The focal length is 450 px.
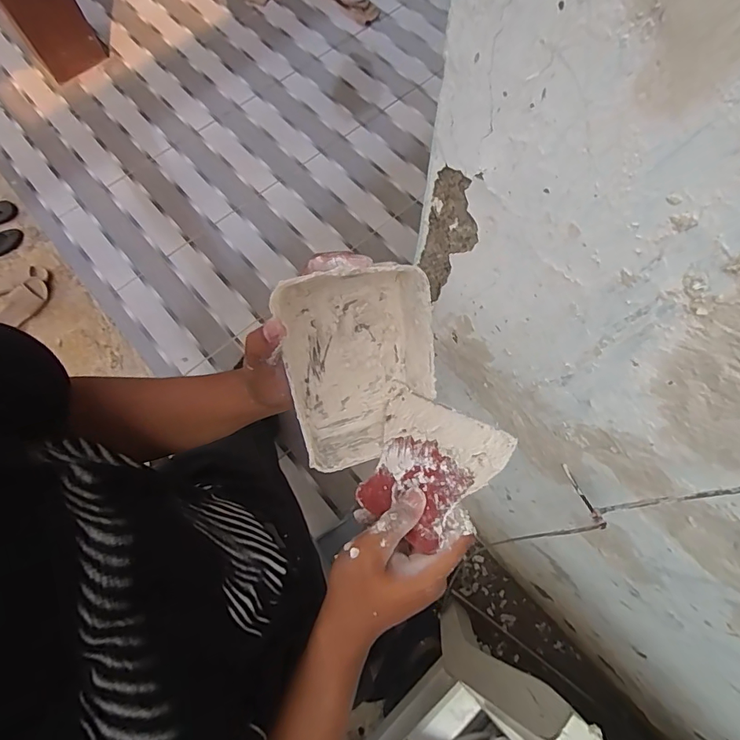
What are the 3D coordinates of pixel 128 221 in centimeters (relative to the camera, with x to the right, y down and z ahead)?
(-93.6, -57.4, 174.2)

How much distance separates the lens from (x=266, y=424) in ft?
4.470

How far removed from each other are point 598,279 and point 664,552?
332mm

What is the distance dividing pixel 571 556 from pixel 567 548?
0.066 feet

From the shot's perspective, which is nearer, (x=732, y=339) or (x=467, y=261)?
(x=732, y=339)

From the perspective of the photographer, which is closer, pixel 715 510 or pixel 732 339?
pixel 732 339

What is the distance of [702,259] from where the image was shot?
0.221m

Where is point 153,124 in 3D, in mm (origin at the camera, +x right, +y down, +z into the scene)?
(-935, -1060, 1941)

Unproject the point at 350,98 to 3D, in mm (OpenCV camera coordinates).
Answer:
(-87, -1230, 2037)

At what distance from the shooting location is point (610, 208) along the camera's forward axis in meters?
0.241

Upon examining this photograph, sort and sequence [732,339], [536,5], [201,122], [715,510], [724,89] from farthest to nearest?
1. [201,122]
2. [715,510]
3. [732,339]
4. [536,5]
5. [724,89]

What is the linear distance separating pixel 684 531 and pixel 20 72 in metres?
2.955

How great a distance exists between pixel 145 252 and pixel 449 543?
1.717 m

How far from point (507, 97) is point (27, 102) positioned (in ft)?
8.515

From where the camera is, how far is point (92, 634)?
23.8cm

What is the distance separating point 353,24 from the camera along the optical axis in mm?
2238

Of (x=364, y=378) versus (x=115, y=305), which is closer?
(x=364, y=378)

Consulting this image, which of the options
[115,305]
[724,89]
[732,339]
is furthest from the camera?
[115,305]

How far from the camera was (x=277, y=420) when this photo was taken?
1.372 meters

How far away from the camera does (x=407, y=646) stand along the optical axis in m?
1.279

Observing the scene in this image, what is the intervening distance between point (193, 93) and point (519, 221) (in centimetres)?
224.2

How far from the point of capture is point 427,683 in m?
0.863

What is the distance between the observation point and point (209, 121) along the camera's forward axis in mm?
1941
